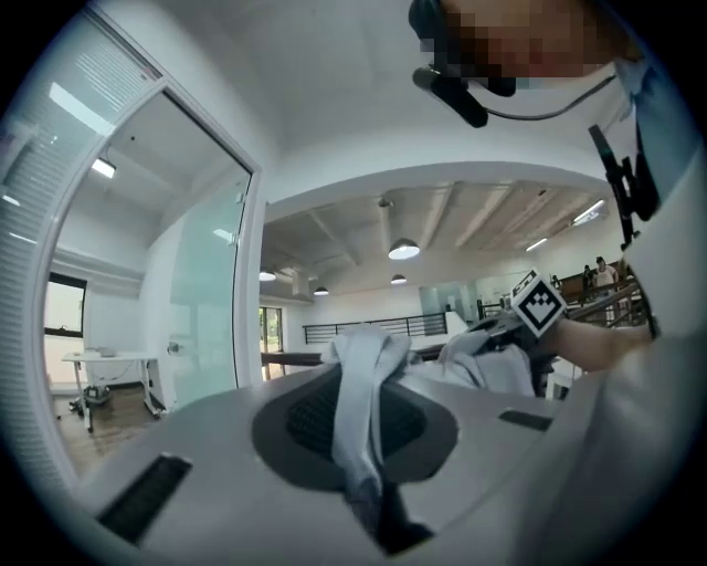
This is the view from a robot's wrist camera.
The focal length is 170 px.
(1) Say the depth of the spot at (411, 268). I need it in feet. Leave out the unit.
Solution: 18.5
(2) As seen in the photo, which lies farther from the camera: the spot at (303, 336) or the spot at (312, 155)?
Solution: spot at (303, 336)
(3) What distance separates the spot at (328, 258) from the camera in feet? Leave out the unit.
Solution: 17.4
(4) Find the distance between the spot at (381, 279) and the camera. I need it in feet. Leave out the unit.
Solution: 18.9
